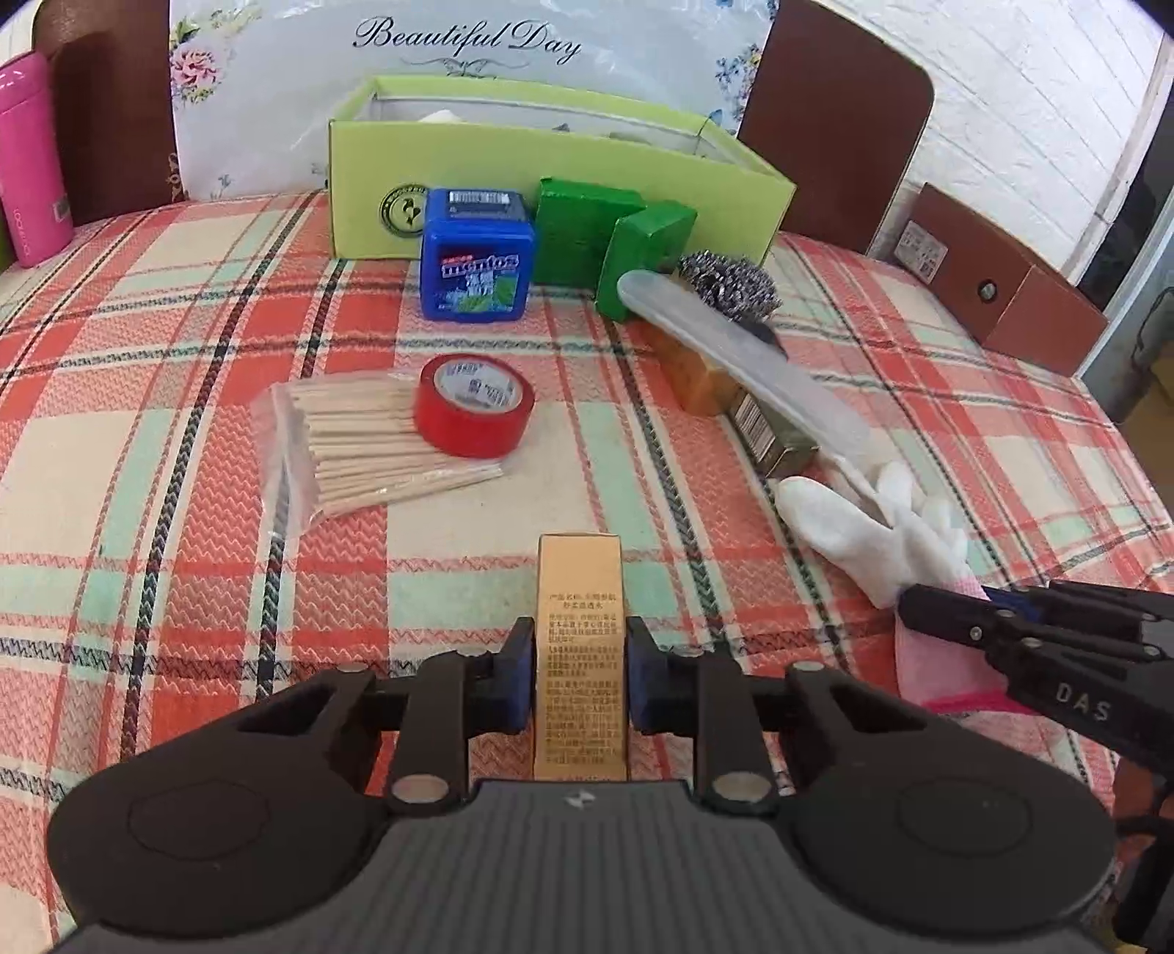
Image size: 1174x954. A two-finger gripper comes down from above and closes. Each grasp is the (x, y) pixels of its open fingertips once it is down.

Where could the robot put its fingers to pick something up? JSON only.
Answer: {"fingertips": [[484, 496], [495, 352]]}

